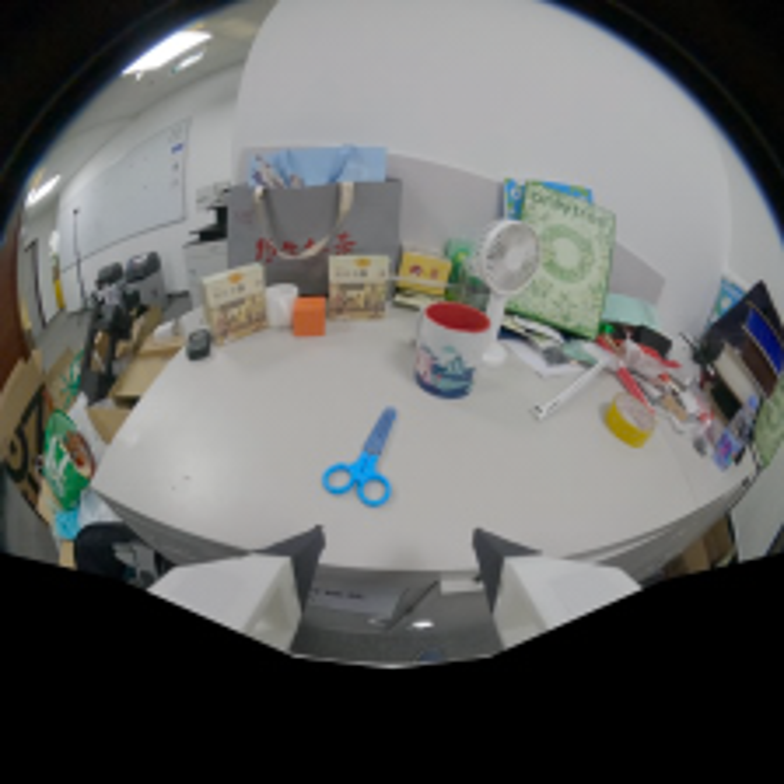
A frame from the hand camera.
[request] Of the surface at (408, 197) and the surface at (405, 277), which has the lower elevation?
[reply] surface at (405, 277)
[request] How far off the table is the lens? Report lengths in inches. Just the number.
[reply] 9.4
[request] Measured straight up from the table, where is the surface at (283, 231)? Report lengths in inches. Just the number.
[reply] 6.2
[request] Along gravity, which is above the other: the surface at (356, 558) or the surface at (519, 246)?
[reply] surface at (519, 246)
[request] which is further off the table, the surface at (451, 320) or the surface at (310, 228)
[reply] surface at (310, 228)
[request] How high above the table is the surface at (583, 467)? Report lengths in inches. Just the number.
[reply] 0.0
